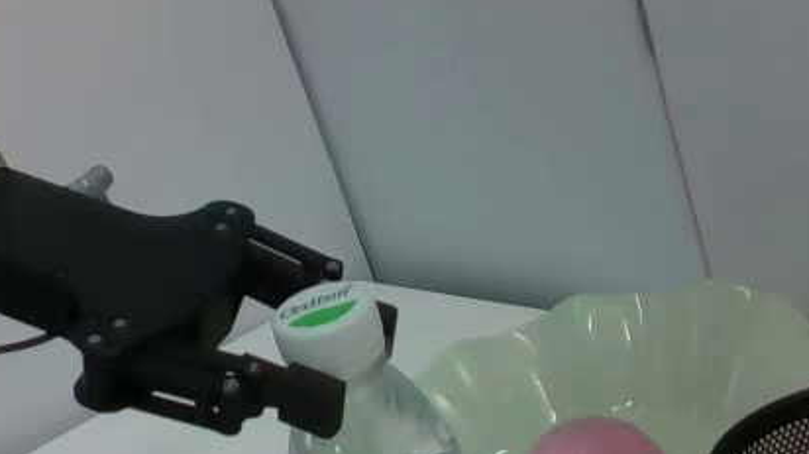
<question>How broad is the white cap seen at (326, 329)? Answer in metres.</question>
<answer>0.032 m.</answer>
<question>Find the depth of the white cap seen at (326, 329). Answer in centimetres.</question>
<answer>35.7 cm.</answer>
